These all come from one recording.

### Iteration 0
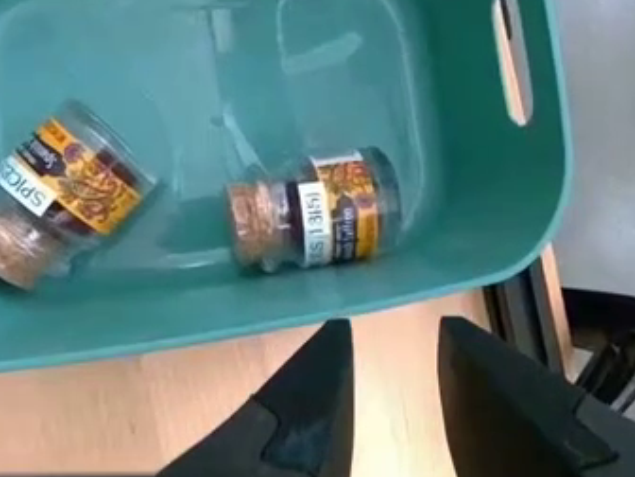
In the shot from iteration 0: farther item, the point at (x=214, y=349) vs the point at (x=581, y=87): The point at (x=581, y=87)

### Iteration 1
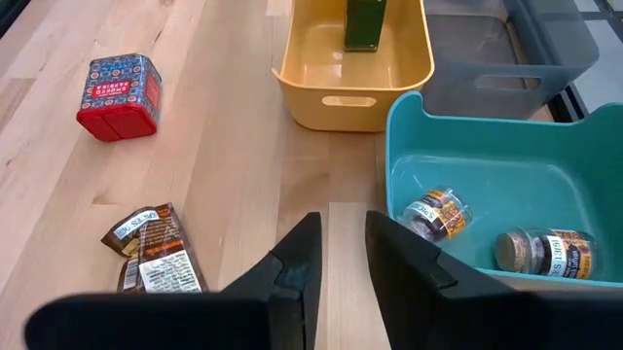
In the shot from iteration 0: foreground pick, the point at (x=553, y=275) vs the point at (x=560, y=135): The point at (x=560, y=135)

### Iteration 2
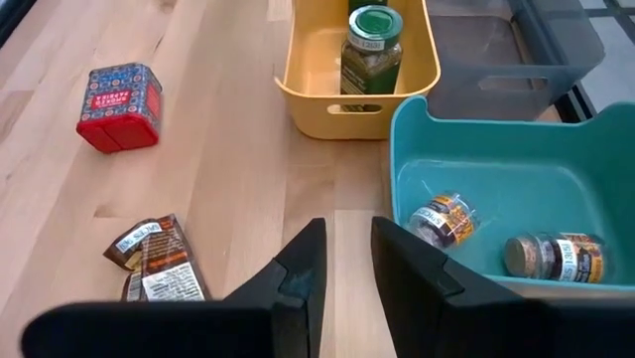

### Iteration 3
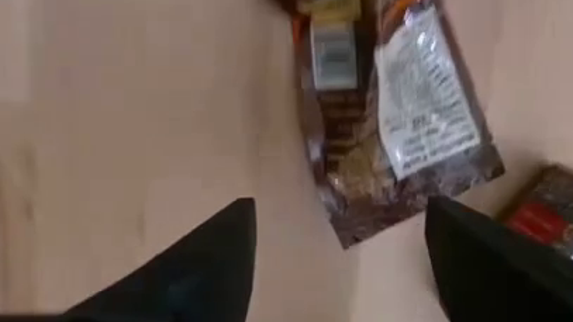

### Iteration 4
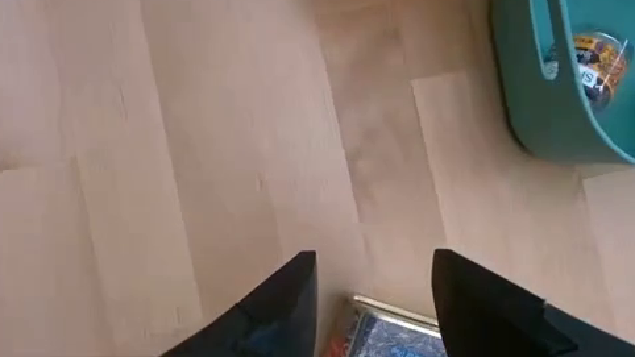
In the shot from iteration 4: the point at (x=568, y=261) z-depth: 0.249 m
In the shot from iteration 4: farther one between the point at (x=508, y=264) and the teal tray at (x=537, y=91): The point at (x=508, y=264)
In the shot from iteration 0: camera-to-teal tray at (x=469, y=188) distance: 0.237 m
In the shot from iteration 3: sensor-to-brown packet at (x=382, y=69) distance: 0.173 m
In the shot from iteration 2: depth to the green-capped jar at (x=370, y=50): 0.271 m
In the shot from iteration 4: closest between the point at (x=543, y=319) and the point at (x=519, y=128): The point at (x=543, y=319)
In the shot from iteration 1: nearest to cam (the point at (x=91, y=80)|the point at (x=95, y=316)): The point at (x=95, y=316)
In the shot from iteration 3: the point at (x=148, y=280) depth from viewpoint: 0.066 m
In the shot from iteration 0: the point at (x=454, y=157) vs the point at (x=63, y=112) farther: The point at (x=454, y=157)
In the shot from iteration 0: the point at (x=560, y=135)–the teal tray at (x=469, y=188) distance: 0.052 m
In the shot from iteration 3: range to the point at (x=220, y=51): 0.190 m
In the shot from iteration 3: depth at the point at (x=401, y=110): 0.184 m
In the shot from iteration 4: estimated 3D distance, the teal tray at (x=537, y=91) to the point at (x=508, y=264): 0.101 m
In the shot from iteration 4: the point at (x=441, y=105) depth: 0.256 m
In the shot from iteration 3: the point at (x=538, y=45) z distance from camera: 0.188 m
